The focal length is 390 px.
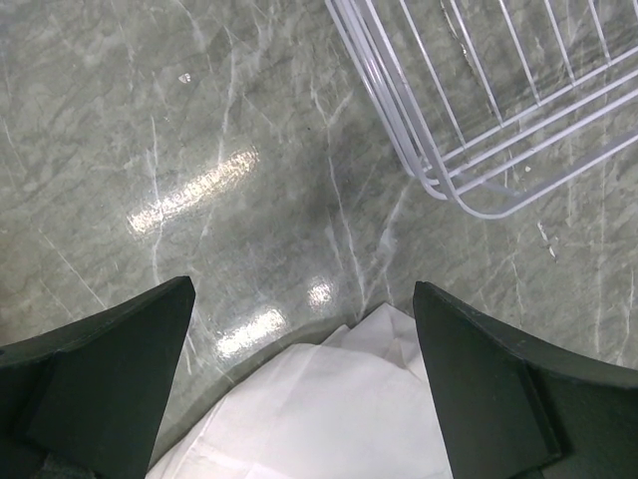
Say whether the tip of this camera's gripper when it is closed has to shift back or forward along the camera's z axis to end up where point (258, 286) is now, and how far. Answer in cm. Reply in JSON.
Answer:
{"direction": "forward", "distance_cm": 13.8}

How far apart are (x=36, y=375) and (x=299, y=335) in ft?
0.776

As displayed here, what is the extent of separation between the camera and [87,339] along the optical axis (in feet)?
0.281

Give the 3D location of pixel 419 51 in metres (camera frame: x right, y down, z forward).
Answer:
(0.071, -0.134, 0.273)

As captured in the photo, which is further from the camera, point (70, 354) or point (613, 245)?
point (613, 245)

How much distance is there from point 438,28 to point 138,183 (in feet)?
0.770

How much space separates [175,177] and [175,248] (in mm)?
50

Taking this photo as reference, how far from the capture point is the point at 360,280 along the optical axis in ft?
0.970

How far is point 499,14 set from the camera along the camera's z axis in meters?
0.274

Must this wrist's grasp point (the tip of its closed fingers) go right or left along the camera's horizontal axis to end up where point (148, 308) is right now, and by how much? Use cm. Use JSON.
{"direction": "left", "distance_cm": 4.3}

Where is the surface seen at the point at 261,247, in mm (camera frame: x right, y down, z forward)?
(-40, 4, 283)

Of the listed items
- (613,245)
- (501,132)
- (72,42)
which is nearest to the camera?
(72,42)

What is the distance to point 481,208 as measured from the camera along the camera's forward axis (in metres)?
0.297

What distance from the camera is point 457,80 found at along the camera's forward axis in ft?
0.914

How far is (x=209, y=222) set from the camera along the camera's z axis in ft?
0.906

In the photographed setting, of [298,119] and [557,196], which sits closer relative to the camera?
[298,119]

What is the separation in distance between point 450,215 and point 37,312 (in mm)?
308

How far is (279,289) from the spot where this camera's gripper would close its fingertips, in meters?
0.144

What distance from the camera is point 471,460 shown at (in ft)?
0.305

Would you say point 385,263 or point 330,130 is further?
point 385,263

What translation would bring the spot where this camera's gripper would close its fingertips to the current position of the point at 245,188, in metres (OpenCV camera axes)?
(-0.045, -0.056, 0.126)

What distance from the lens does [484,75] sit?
27.9 cm

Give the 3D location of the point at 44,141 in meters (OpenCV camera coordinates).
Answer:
(-0.181, -0.067, 0.255)

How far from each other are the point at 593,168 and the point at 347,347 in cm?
23.7

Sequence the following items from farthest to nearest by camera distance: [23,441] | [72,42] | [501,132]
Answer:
[501,132]
[72,42]
[23,441]

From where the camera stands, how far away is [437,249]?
29.8 centimetres

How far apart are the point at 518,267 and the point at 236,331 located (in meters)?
0.226
